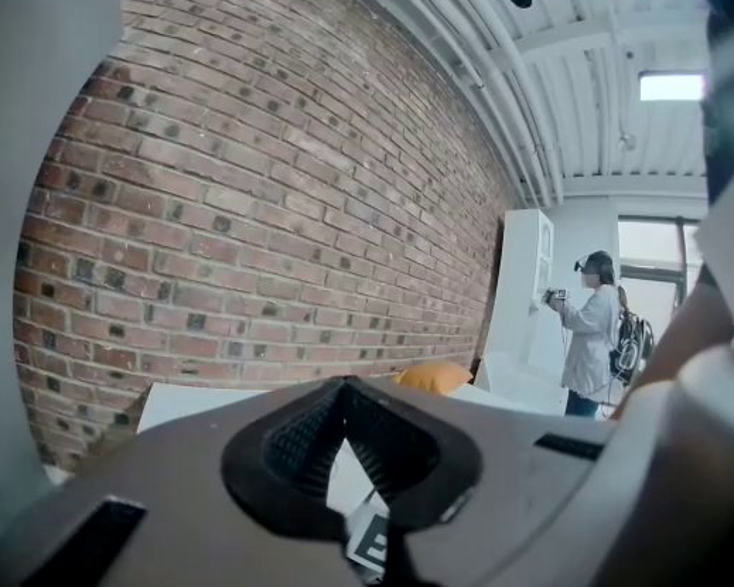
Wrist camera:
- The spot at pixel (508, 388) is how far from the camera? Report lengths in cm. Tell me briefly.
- 114.9 centimeters.
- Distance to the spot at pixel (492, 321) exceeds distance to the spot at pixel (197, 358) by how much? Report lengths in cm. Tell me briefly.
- That's about 104.8 centimeters.
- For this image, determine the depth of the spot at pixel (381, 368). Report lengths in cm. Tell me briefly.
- Estimated at 84.1 centimeters.
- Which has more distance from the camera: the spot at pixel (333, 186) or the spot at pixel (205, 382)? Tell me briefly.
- The spot at pixel (333, 186) is further away.
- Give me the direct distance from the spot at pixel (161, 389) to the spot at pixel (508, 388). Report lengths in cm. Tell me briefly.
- 157.4 centimeters
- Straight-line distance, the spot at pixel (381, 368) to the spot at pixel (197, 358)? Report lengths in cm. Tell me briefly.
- That's roughly 64.2 centimeters.
